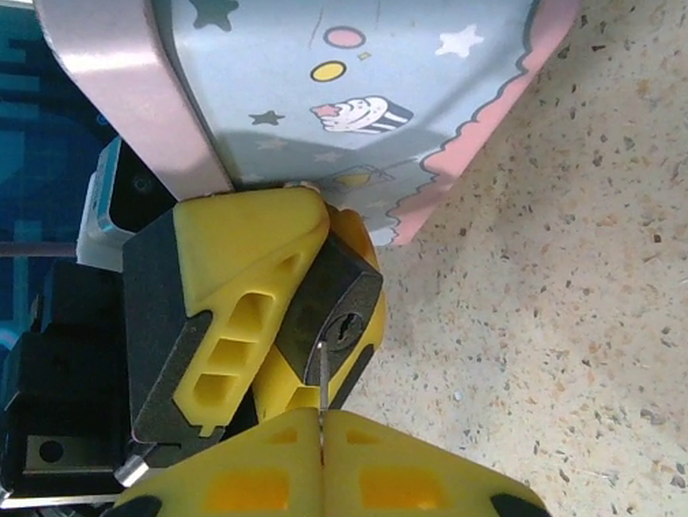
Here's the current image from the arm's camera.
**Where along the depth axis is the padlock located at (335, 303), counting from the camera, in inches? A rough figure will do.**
5 inches

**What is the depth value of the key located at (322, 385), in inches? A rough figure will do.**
5 inches

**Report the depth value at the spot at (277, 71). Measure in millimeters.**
76 millimeters

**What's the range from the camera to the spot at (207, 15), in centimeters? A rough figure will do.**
7 centimeters

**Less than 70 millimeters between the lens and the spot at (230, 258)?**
no

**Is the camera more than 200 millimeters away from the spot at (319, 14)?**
no

